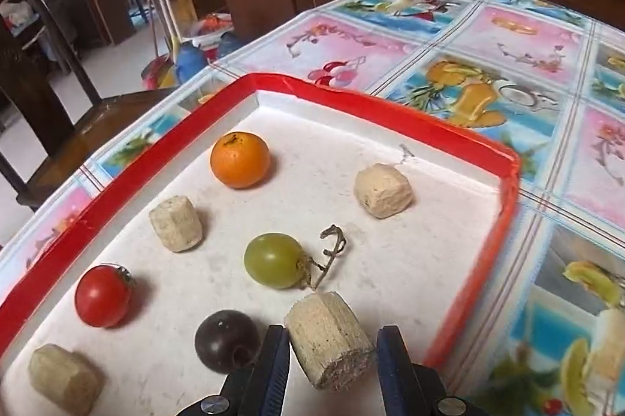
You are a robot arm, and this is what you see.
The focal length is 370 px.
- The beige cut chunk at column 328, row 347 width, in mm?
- ~23mm
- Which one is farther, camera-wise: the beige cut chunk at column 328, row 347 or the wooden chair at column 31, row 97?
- The wooden chair
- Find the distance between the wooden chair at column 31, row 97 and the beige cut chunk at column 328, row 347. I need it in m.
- ~0.995m
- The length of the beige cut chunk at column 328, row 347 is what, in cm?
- ~3.3cm
